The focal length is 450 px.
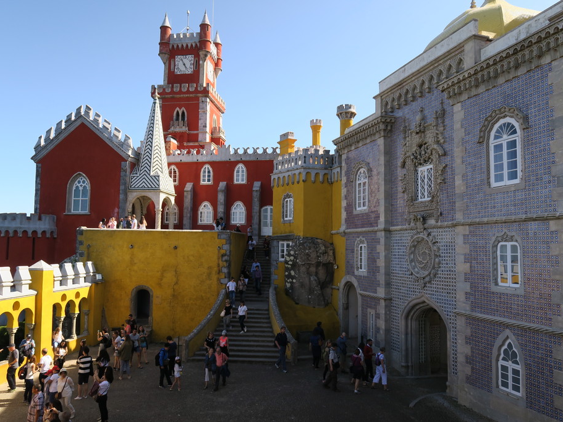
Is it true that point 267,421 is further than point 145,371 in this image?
No

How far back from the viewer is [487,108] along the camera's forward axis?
12.4 meters

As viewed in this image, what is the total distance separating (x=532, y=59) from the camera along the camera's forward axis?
11.0 m

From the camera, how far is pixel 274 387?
13920 millimetres

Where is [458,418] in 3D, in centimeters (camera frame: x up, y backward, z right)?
(-543, -1174, 462)

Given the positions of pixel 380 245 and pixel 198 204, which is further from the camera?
pixel 198 204

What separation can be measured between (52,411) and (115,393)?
5021mm

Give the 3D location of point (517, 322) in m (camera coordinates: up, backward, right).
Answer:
(-2.73, -11.04, 5.79)

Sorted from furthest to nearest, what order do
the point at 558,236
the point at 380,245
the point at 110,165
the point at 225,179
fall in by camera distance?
the point at 225,179
the point at 110,165
the point at 380,245
the point at 558,236

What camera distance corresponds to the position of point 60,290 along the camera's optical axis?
1670 centimetres

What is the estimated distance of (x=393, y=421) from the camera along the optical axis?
37.9 ft

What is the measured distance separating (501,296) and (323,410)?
5579 mm

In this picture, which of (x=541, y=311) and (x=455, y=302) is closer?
(x=541, y=311)

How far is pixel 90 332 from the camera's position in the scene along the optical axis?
1922 cm

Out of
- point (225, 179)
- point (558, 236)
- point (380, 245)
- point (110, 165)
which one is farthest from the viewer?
point (225, 179)

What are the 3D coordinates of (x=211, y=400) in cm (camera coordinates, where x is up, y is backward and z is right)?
(-543, -1279, -201)

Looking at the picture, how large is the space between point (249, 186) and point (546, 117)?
2101cm

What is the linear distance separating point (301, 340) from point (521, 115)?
13269mm

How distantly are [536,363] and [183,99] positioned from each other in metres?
33.1

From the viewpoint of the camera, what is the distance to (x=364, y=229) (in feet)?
59.7

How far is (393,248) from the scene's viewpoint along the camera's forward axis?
54.4ft

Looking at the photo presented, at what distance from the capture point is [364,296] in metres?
18.2

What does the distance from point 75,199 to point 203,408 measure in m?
17.4
